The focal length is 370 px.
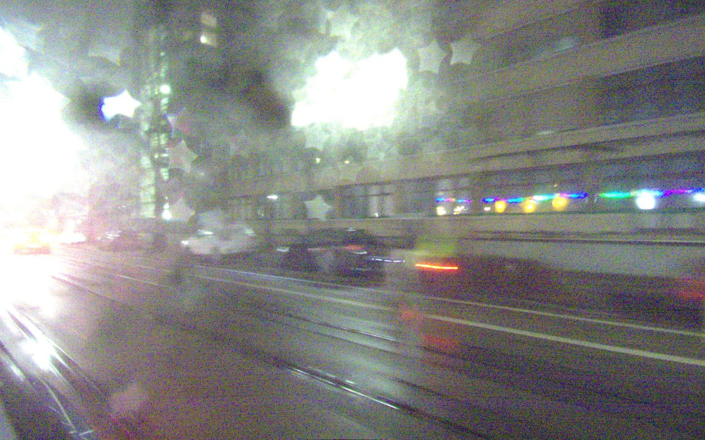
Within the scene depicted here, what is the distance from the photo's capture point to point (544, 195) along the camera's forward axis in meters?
20.3

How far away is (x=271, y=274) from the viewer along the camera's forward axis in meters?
12.6

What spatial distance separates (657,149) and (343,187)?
19.3 m

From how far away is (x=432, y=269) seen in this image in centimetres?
750

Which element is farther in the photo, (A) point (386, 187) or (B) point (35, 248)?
(A) point (386, 187)

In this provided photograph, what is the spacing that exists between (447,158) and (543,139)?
5625mm

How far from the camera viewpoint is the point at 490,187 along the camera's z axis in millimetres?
21968

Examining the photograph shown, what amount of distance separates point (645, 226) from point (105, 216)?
3103 inches

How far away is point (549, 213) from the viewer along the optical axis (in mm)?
19608

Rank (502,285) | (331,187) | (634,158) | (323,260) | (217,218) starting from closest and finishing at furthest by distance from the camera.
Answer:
(502,285) → (323,260) → (634,158) → (331,187) → (217,218)

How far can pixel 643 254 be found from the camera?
10056mm

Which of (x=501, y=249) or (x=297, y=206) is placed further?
(x=297, y=206)

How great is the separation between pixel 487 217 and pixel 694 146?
940 cm

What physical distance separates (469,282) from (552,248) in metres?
4.80

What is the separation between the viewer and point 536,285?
309 inches

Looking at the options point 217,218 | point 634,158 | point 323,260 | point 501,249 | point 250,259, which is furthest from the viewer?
point 217,218

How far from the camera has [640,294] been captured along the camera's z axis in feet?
25.8

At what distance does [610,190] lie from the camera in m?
18.2

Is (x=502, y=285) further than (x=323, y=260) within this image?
No

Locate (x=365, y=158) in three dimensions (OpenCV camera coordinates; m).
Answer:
(1.65, -5.26, 32.92)

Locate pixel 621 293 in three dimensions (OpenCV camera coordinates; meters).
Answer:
(6.01, 1.59, 8.02)

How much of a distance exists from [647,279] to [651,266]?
1.23ft

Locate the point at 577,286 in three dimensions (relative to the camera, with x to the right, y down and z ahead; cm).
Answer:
(502, 143, 800)
